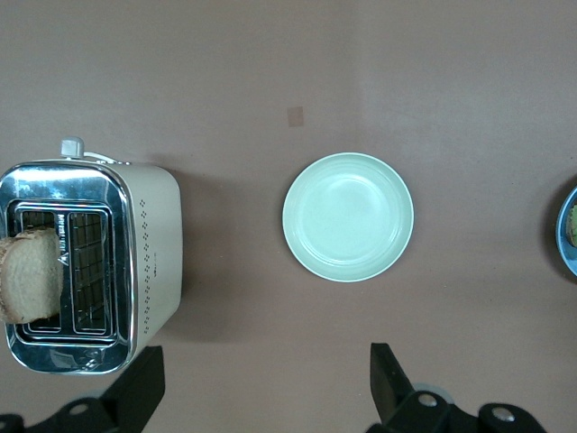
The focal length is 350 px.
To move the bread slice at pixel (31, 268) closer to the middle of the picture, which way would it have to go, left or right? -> right
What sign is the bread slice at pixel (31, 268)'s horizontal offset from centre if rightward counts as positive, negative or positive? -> negative
